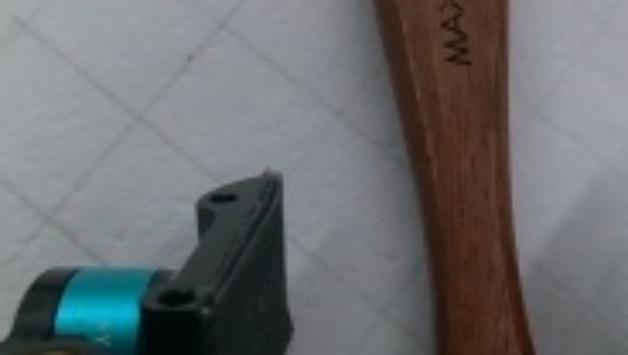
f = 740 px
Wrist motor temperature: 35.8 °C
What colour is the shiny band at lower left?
Turquoise blue
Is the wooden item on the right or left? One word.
Right
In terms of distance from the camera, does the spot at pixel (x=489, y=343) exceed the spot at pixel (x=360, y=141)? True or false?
false
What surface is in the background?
A whitish surface with faint lines
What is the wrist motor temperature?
The wrist motor temperature is 35.8 °C.
